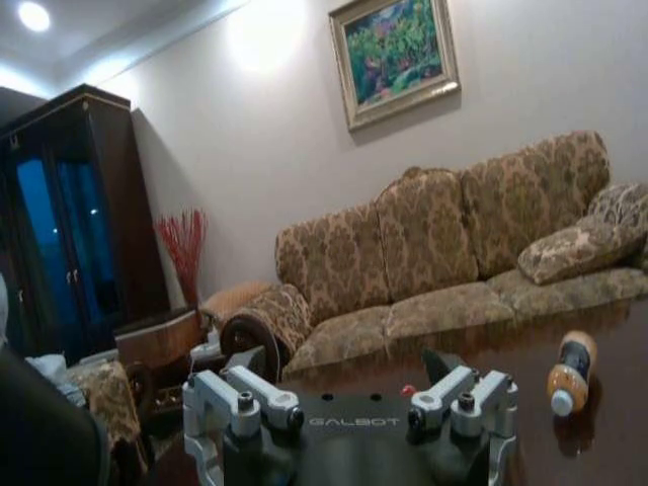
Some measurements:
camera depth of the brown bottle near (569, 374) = 61.7 cm
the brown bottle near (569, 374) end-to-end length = 18.4 cm
